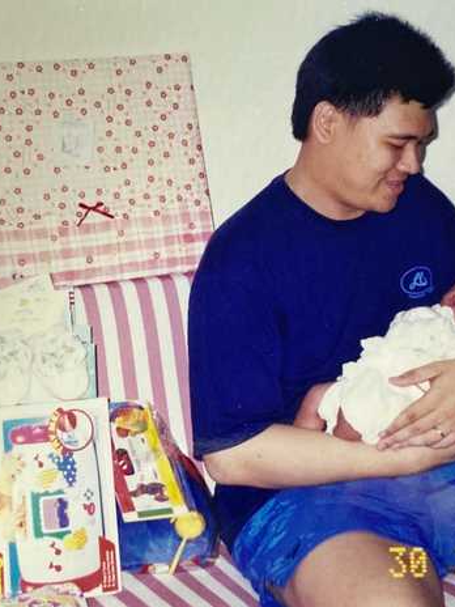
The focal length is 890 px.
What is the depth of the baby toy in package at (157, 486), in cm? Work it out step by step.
Edges: (134, 400), (147, 571)
Actual span ≈ 29.0 cm
Apparent span = sqrt((147 - 134)^2 + (571 - 400)^2) = 171 px
Depth = focal length * actual span / apparent span = 890 * 29.0 / 171 = 150.9 cm
